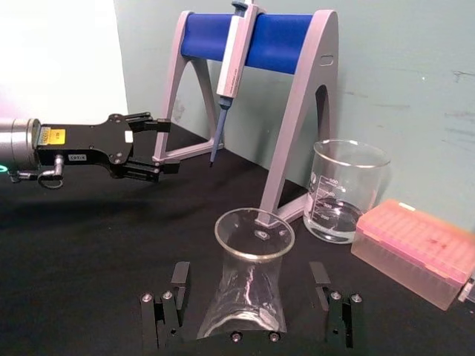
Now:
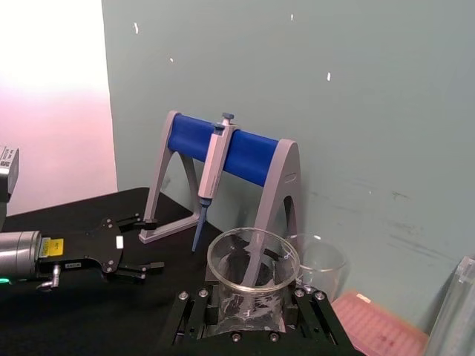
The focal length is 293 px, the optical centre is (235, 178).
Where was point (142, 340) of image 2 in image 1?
[158, 246]
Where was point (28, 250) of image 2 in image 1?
[24, 134]
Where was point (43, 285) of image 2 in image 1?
[44, 173]
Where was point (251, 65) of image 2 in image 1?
out of view
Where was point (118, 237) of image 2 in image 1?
[127, 132]
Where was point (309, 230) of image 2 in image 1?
[343, 136]
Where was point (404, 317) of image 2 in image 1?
[455, 226]
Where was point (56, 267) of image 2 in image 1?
[58, 157]
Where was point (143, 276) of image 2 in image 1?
[156, 170]
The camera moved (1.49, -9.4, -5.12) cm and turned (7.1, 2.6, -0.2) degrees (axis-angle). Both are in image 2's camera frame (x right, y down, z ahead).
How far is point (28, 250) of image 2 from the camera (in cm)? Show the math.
Same point in image 1: (24, 134)
Lens distortion: small
Without the rotation = (24, 134) rotated by (-7.1, -2.6, 0.2) degrees = (6, 169)
Parallax in y = 169 − 250 = -81 px
Pixels from centre = 169 − 178 = -9 px
Depth = (focal length × move down − pixels from centre × move ahead) ÷ parallax = (293 × (-9.4) − (-9) × (-5.12)) ÷ (-81) = (-2754.2 − 46.08) ÷ (-81) = -2800.28 ÷ (-81) = 34.6 cm
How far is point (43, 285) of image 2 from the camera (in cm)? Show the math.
Same point in image 1: (44, 173)
Lens distortion: small
Without the rotation = (44, 173) rotated by (-7.1, -2.6, 0.2) degrees = (23, 209)
Parallax in y = 209 − 285 = -76 px
Pixels from centre = 209 − 178 = 31 px
Depth = (focal length × move down − pixels from centre × move ahead) ÷ parallax = (293 × (-9.4) − 31 × (-5.12)) ÷ (-76) = (-2754.2 − (-158.72)) ÷ (-76) = -2595.48 ÷ (-76) = 34.2 cm
